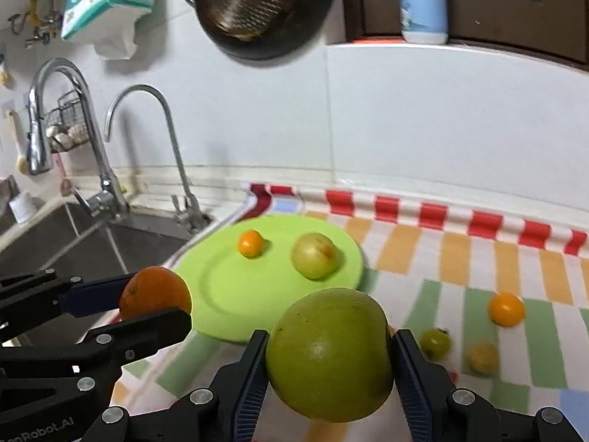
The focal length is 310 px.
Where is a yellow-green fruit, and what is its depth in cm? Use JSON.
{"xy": [328, 365], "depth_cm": 9.3}
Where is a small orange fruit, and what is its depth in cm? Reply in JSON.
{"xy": [155, 289], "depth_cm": 13.7}
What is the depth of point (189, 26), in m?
0.385
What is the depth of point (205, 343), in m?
0.278
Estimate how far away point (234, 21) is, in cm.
32.4
